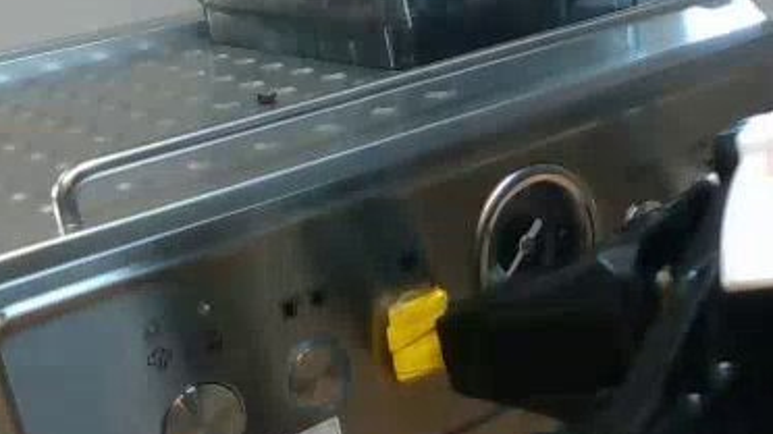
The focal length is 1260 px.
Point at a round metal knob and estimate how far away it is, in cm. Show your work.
Pixel: (204, 426)
Opposite edges: (163, 424), (246, 424)
Size in pixels = 246 - 163 = 83 px
Actual size ~ 2.0 cm
Distance = focal length * actual size / size in pixels = 1260 * 2.0 / 83 = 30.4 cm
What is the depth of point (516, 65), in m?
0.356
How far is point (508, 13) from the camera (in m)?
0.395
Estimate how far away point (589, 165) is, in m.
0.354
